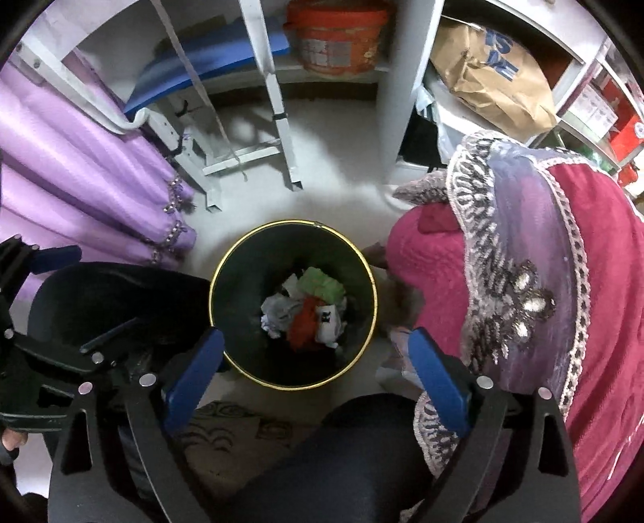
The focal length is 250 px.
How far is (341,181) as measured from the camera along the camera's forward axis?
640 millimetres

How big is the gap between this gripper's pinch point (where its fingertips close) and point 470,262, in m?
0.112

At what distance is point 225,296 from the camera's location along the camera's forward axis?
38.5cm

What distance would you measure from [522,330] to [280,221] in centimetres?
31.8

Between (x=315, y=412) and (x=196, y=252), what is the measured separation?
0.507m

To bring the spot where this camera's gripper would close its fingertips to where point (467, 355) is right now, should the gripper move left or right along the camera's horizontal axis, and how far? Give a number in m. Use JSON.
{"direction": "right", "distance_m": 0.096}

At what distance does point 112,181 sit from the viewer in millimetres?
250

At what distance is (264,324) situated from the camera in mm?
497

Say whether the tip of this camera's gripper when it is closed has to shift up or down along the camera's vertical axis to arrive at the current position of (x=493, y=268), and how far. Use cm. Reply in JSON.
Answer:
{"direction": "up", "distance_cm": 3.4}

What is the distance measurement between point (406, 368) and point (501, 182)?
0.263 metres

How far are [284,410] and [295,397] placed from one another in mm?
42

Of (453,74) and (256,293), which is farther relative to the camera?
(256,293)

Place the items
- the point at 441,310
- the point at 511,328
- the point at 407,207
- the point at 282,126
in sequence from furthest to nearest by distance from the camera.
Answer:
the point at 407,207 → the point at 282,126 → the point at 441,310 → the point at 511,328

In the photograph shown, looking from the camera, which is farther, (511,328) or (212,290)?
(212,290)

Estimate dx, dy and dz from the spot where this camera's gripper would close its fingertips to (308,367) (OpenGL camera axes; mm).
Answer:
(-17, -144, -276)

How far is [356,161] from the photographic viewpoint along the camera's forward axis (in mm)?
653

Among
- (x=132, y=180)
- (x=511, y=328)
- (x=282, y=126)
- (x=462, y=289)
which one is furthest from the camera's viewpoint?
(x=282, y=126)

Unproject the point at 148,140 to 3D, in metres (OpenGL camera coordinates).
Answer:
(-0.331, 0.243, -0.356)

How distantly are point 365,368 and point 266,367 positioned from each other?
0.827ft

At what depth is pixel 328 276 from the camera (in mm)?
511

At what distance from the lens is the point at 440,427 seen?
120 millimetres

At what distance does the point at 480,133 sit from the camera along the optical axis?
18.1 cm

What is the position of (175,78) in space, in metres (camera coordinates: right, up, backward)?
(-0.248, 0.325, -0.285)

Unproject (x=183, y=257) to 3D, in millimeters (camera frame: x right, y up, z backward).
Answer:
(-311, 15, -517)

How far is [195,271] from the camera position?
598 millimetres

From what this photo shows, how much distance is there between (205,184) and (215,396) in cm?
54.1

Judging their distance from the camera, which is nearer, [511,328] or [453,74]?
[511,328]
